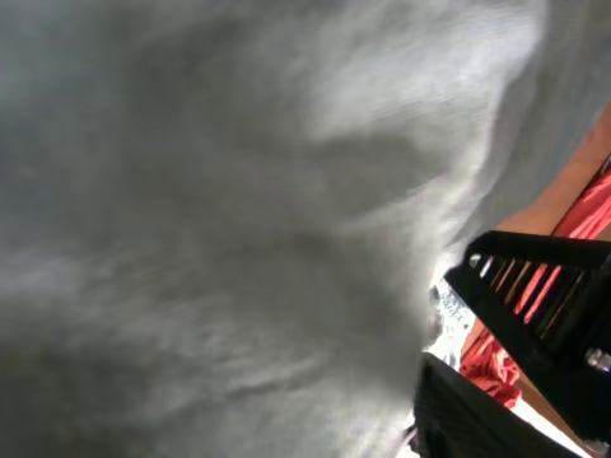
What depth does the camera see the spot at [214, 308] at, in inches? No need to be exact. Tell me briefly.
Estimated at 3 inches.
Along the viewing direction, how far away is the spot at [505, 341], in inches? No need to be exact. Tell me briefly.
Somewhere near 6 inches.
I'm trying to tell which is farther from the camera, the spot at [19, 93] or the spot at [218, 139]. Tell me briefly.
The spot at [218, 139], by depth.
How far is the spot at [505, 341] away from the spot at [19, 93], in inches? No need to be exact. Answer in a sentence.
My estimate is 6 inches.
